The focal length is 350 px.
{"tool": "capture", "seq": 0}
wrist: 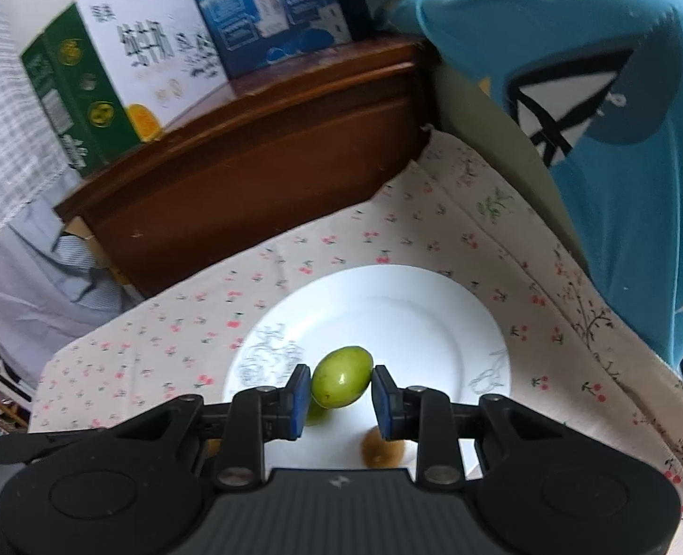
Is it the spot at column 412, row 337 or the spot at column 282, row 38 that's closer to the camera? the spot at column 412, row 337
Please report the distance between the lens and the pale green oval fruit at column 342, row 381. about 137 mm
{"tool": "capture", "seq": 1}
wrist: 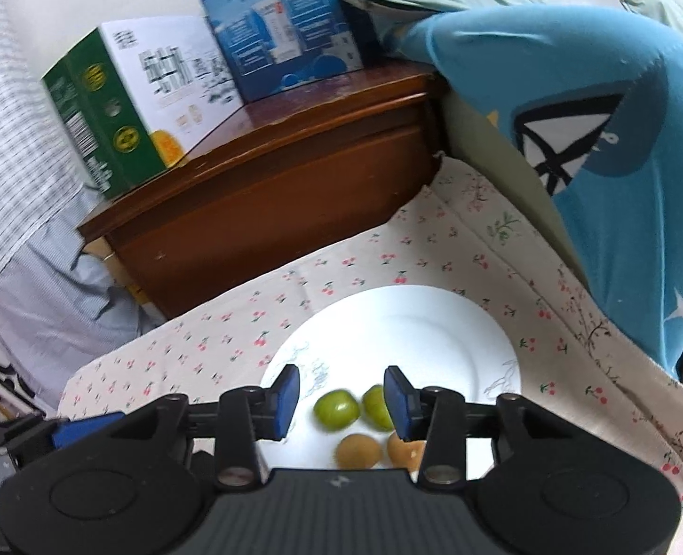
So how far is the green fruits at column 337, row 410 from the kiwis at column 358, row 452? about 36 mm
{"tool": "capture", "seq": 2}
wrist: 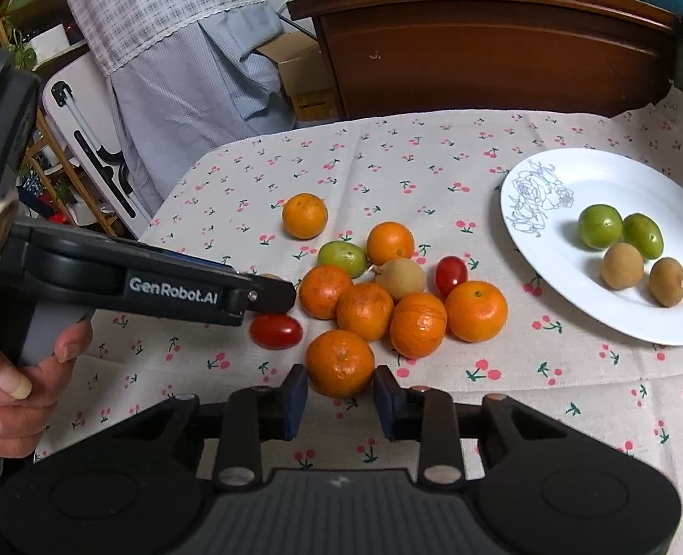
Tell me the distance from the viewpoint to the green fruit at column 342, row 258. about 216 mm
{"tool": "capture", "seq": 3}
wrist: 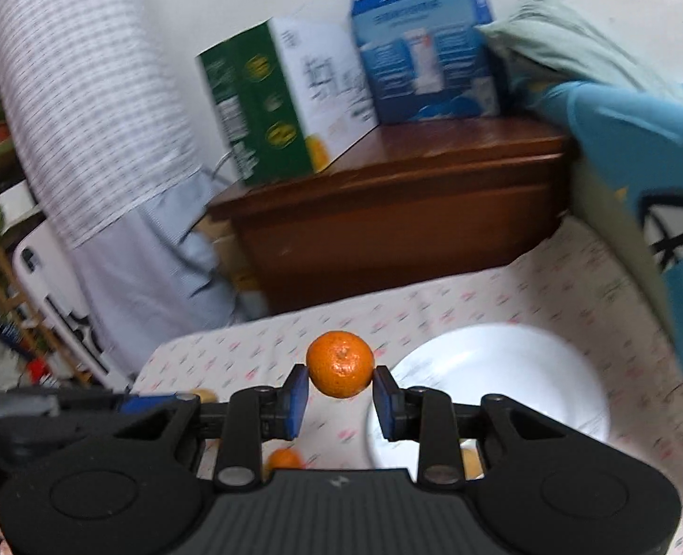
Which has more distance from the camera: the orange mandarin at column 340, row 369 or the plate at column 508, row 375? the plate
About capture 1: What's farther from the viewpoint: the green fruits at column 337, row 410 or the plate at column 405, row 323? the plate
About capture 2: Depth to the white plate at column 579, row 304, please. about 156 mm
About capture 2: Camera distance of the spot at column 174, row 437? about 65 mm
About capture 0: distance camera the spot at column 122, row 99 about 279 mm
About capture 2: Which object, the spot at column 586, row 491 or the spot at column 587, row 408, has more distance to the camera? the spot at column 587, row 408
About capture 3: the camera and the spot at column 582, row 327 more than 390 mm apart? no
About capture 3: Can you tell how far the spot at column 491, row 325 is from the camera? about 337 mm
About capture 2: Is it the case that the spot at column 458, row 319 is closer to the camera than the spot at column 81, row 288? no
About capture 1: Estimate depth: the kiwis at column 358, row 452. about 204 mm
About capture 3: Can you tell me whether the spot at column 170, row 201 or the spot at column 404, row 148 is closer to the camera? the spot at column 404, row 148
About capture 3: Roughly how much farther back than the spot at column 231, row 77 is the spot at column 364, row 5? about 137 mm
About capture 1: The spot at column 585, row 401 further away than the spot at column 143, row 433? yes
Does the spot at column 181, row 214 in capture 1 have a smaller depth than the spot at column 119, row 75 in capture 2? yes
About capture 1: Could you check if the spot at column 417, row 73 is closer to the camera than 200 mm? no
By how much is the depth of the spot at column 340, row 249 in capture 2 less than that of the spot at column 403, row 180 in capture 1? 183 mm
